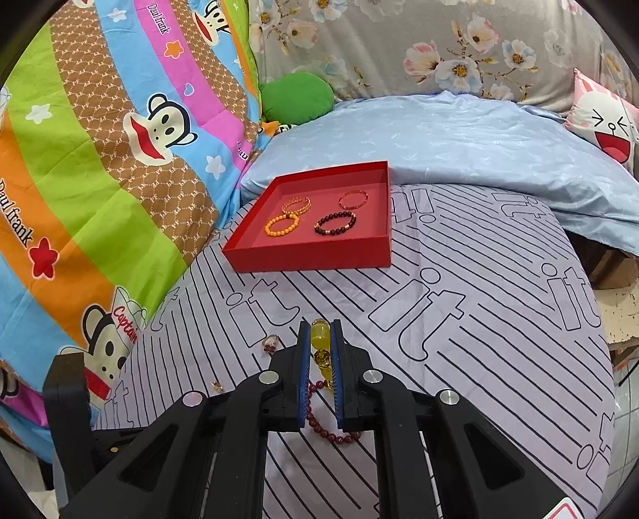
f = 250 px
How much distance separates the camera from the point at <338, 224>? Answer in a sentence.
The distance between the lens and the point at <338, 224> is 399 millimetres.
how much further is the point at <217, 191> than the point at <197, 357> from the cam
Answer in a sentence.
The point at <217, 191> sits deeper in the scene than the point at <197, 357>, by 241 millimetres.
Depth to the point at <505, 245>, please. Answer in a sentence.
The point at <505, 245> has a depth from the camera of 272 millimetres.
Estimate the camera's range to the point at <507, 220>. Answer in a sentence.
From the viewpoint of this photo, the point at <507, 220> is 302 millimetres away.
How far away from the viewer does the point at <436, 179> sit? Answer in a sentence.
The point at <436, 179> appears at a camera distance of 409 millimetres.
What is the direct line distance between the point at <197, 357> and the point at <505, 245>? Answer in a sentence.
The point at <197, 357> and the point at <505, 245> are 442 millimetres apart.
please estimate depth for the point at <136, 266>
Answer in a sentence.
The point at <136, 266> appears at a camera distance of 373 millimetres.
